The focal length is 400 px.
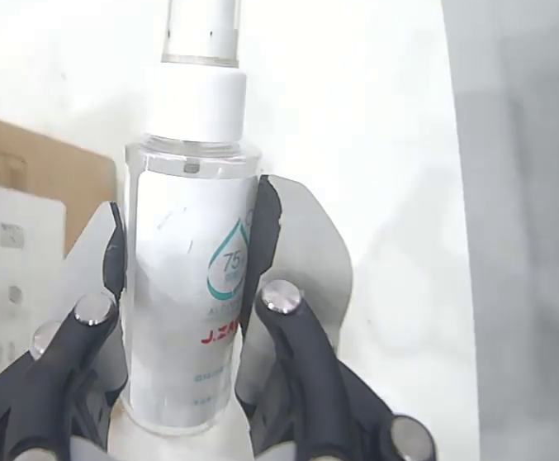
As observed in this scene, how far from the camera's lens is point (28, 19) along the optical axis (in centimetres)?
41.7

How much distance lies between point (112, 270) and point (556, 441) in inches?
35.67

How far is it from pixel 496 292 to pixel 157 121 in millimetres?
837

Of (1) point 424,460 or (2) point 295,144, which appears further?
(2) point 295,144

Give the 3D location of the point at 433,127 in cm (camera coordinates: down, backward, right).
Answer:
(-6.5, -27.4, 9.6)

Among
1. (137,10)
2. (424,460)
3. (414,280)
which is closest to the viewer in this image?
(424,460)

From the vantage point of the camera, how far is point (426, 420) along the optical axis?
26.1 centimetres

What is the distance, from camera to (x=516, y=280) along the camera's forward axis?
80.0cm

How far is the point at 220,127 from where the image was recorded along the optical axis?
0.10 m

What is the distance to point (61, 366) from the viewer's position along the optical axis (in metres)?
0.07

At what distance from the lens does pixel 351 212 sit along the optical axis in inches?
11.29

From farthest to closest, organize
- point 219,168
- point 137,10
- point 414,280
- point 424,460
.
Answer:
point 137,10, point 414,280, point 219,168, point 424,460

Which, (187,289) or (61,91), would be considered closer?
(187,289)

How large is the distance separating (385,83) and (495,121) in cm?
64.4

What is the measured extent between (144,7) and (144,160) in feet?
1.13

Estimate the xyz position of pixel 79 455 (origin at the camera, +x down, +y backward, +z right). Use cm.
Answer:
(3.7, -5.9, -3.2)

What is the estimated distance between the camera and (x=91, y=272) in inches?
3.61

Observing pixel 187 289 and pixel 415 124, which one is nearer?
pixel 187 289

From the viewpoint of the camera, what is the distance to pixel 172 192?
9.8cm

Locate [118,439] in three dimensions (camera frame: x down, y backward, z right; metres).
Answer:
(0.188, -0.334, -0.144)

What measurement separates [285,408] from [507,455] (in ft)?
2.91

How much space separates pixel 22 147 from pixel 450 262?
0.30 m

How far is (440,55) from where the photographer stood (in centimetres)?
27.6
